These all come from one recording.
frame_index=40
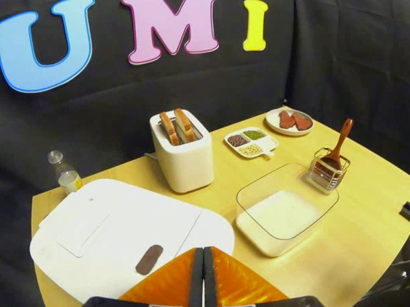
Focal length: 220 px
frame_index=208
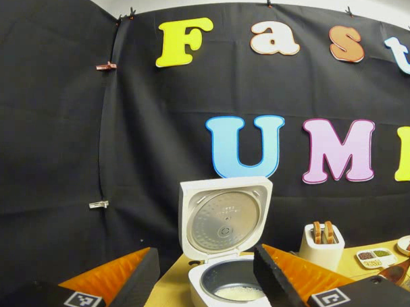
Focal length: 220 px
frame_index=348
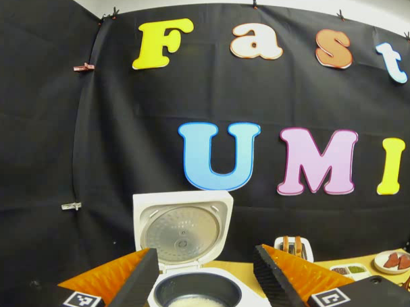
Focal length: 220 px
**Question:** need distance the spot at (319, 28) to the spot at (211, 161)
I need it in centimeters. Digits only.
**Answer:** 92.7

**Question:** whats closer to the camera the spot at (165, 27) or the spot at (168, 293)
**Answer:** spot at (168, 293)

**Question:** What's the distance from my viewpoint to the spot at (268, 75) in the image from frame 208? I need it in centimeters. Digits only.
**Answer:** 88.1

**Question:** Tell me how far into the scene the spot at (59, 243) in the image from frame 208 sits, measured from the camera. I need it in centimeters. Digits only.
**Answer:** 64.4

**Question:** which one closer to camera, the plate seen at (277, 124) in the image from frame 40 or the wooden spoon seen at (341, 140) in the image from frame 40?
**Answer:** wooden spoon

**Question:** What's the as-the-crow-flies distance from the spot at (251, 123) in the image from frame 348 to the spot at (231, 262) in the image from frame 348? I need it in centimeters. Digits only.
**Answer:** 66.7

